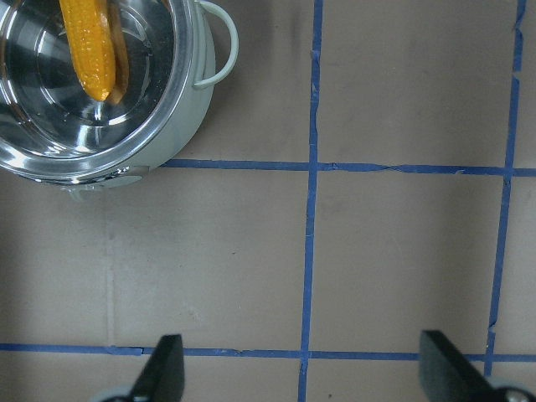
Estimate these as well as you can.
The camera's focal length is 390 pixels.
Input: What translation of the gripper, in its own frame, lands the fingertips on the corn at (x=85, y=16), in cm?
Output: Left by 18.6cm, up by 21.2cm and forward by 22.2cm
